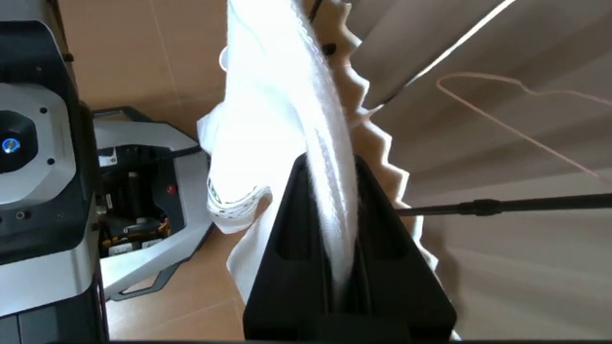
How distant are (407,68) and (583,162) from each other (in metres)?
0.636

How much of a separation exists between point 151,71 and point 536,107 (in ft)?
4.366

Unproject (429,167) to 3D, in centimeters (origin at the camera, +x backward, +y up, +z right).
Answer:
(-125.3, 1.9, 49.0)

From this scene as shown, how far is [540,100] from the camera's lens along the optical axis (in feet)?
2.369

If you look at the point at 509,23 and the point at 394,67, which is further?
the point at 394,67

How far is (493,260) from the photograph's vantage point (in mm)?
979

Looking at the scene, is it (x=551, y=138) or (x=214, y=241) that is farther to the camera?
(x=214, y=241)

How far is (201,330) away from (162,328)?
14.4 centimetres

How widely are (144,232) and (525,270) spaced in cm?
118.1

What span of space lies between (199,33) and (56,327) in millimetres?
1290

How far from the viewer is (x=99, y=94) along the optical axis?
1222mm

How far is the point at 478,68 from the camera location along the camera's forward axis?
0.871m

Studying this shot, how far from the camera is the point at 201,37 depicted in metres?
1.353

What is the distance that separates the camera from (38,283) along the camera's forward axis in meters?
0.335

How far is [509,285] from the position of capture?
37.12 inches

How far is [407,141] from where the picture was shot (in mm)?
1322

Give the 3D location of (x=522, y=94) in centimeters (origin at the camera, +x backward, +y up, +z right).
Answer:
(-76.5, 19.1, 53.1)

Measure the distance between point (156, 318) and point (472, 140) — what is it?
1286mm

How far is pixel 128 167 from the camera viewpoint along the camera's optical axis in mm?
1015

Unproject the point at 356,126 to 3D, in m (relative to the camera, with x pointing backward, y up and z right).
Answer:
(-1.445, 0.211, 0.228)
